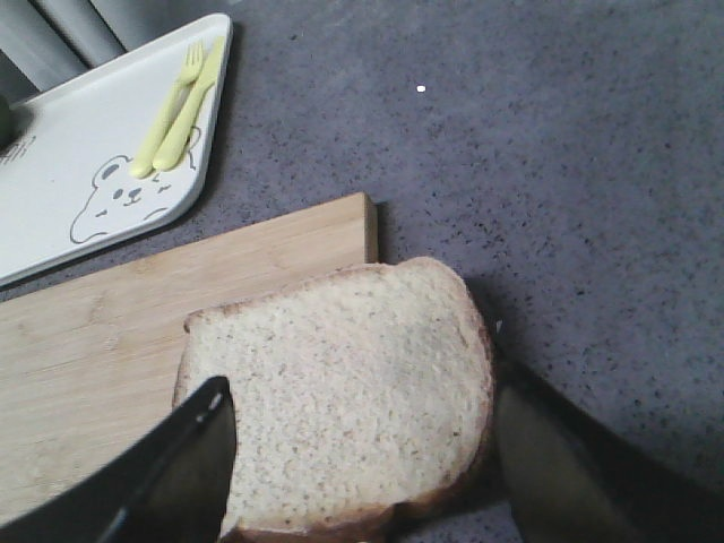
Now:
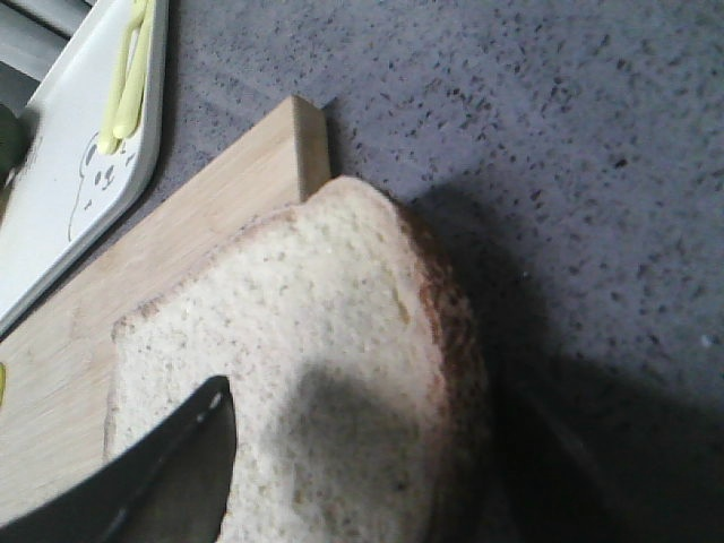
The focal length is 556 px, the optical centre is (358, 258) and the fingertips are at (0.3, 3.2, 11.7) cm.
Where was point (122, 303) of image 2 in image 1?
[164, 303]
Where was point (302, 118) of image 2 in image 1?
[368, 209]
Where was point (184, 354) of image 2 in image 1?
[272, 344]
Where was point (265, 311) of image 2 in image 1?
[354, 325]
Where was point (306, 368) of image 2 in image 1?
[388, 364]
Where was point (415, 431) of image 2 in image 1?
[470, 404]
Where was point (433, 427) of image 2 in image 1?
[483, 402]
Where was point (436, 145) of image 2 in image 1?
[462, 253]
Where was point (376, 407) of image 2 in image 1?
[442, 390]
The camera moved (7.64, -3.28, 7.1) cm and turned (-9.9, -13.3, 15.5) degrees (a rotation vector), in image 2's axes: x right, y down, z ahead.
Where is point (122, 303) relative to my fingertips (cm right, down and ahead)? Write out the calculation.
In image 1: (164, 303)
Lens distortion: small
Corrected for the turn = (164, 303) rotated by (9.9, 13.3, -15.5) degrees = (305, 238)
Disparity in x = 305 − 122 = 183 px
Pixels from centre = 305 − 358 = -53 px
Depth = (focal length × move right − pixels from centre × move ahead) / disparity = (556 × 7.64 − (-53) × 7.1) / 183 = (4247.84 − (-376.3)) / 183 = 4624.14 / 183 = 25.3 cm
Right of the camera = (x − centre x) × depth / focal length = (122 − 358) × 25.3 / 556 = -10.7 cm
Down from the camera = (y − centre y) × depth / focal length = (303 − 258) × 25.3 / 556 = 2.0 cm
Offset = (right, down, depth) − fingertips = (-10.7, 2.0, 25.3) − (0.3, 3.2, 11.7) = (-11.0, -1.2, 13.6) cm
If I closed now, would that point be between the fingertips? no
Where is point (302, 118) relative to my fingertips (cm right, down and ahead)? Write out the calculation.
In image 1: (368, 209)
Lens distortion: small
Corrected for the turn = (368, 209) rotated by (9.9, 13.3, -15.5) degrees = (473, 88)
Disparity in x = 473 − 302 = 171 px
Pixels from centre = 473 − 358 = 115 px
Depth = (focal length × move right − pixels from centre × move ahead) / disparity = (556 × 7.64 − 115 × 7.1) / 171 = (4247.84 − 816.5) / 171 = 3431.34 / 171 = 20.1 cm
Right of the camera = (x − centre x) × depth / focal length = (302 − 358) × 20.1 / 556 = -2.0 cm
Down from the camera = (y − centre y) × depth / focal length = (118 − 258) × 20.1 / 556 = -5.1 cm
Offset = (right, down, depth) − fingertips = (-2.0, -5.1, 20.1) − (0.3, 3.2, 11.7) = (-2.3, -8.3, 8.4) cm
If I closed now, would that point be between the fingertips? no
